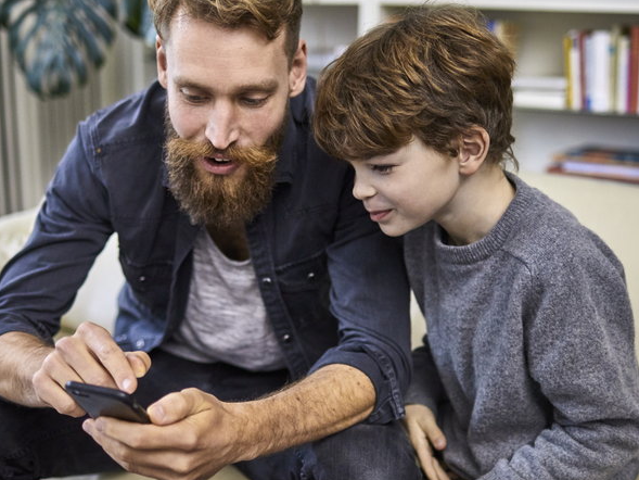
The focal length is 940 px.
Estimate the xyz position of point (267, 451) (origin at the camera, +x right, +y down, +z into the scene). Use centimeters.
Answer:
(-7, 26, 118)

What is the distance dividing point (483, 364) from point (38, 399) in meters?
0.61

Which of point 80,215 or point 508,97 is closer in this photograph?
point 508,97

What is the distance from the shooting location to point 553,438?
120 cm

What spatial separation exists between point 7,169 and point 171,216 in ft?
6.61

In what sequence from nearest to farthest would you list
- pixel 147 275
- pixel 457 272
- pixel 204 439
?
pixel 204 439, pixel 457 272, pixel 147 275

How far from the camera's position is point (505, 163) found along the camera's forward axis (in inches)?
52.3

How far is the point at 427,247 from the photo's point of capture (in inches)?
54.4

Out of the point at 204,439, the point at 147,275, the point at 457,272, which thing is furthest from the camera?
the point at 147,275

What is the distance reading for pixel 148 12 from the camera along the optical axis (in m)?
2.81

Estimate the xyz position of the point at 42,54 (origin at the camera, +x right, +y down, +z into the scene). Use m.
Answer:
(-0.87, -0.58, 2.95)

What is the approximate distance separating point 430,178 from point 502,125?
129mm

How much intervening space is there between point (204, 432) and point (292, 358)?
0.45 metres

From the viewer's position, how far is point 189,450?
3.50ft

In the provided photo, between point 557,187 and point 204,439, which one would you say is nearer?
point 204,439

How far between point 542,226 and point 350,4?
2.19m

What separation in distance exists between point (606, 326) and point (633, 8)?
5.58 ft

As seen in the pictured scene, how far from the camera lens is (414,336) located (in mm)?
1721

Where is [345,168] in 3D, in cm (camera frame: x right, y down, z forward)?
(4, -11, 144)

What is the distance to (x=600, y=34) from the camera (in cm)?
274

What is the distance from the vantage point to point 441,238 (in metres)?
1.34

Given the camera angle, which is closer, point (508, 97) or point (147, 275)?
point (508, 97)

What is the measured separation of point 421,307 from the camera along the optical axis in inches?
57.5
